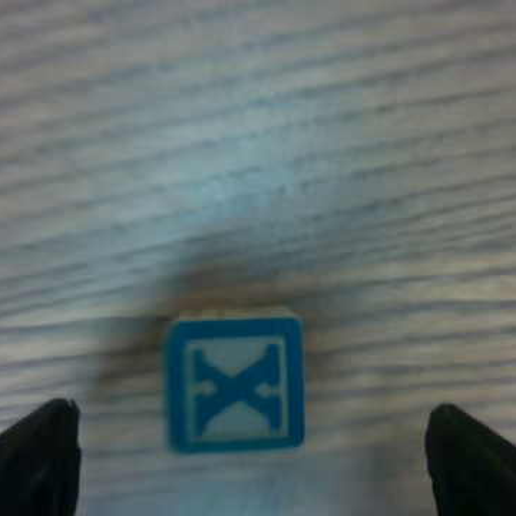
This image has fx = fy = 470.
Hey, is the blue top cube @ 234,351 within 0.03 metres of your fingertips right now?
Yes.
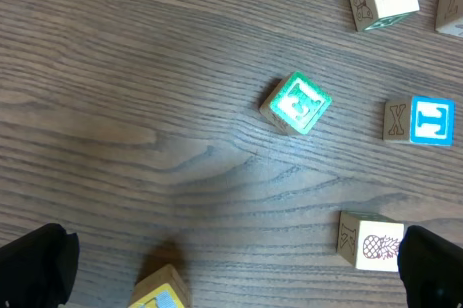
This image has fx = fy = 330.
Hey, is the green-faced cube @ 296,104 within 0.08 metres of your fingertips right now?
No.
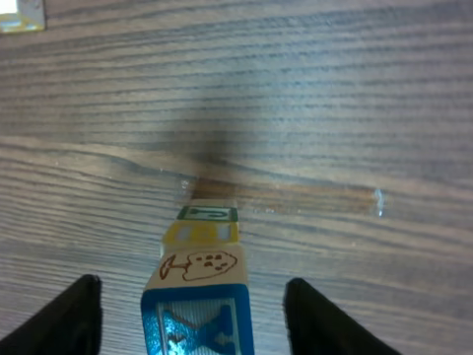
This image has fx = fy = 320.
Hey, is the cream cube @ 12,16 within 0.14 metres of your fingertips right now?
No.
